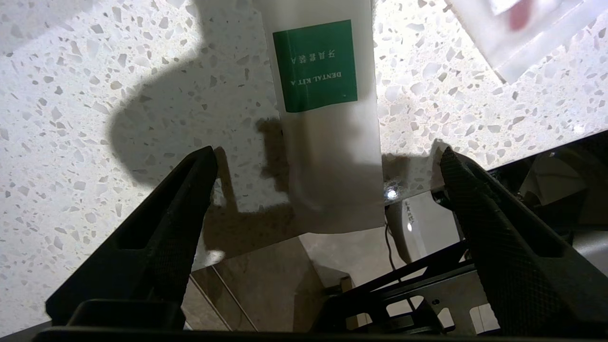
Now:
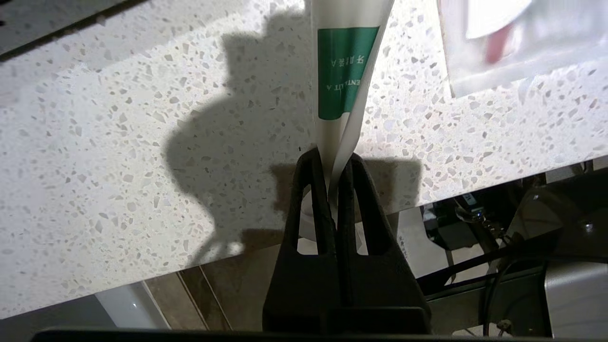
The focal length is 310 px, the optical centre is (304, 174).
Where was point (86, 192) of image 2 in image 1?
[33, 206]
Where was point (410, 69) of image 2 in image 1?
[417, 16]
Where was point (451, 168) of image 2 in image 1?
[473, 141]
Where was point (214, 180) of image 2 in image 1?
hidden
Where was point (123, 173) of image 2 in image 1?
[72, 180]
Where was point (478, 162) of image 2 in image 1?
[506, 130]
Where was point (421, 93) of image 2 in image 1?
[431, 48]
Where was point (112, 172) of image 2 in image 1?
[59, 180]
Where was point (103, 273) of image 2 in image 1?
hidden
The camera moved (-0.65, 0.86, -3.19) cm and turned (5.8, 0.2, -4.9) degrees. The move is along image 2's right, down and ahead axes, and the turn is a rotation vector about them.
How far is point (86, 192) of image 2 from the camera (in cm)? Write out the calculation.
In image 1: (33, 206)
Lens distortion: small
Without the rotation = (33, 206) rotated by (-5.8, -0.2, 4.9) degrees = (25, 214)
Disparity in x = 25 - 86 = -61 px
Pixels from centre = 25 - 304 = -279 px
Depth = (focal length × move right - pixels from centre × move ahead) / disparity = (310 × (-0.65) - (-279) × (-3.19)) / (-61) = (-201.5 - 890.01) / (-61) = -1091.51 / (-61) = 17.9 cm
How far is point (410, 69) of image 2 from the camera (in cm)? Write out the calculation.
In image 1: (417, 16)
Lens distortion: small
Without the rotation = (417, 16) rotated by (-5.8, -0.2, 4.9) degrees = (422, 63)
Disparity in x = 422 - 410 = 12 px
Pixels from centre = 422 - 304 = 118 px
Depth = (focal length × move right - pixels from centre × move ahead) / disparity = (310 × (-0.65) - 118 × (-3.19)) / 12 = (-201.5 - (-376.42)) / 12 = 174.92 / 12 = 14.6 cm
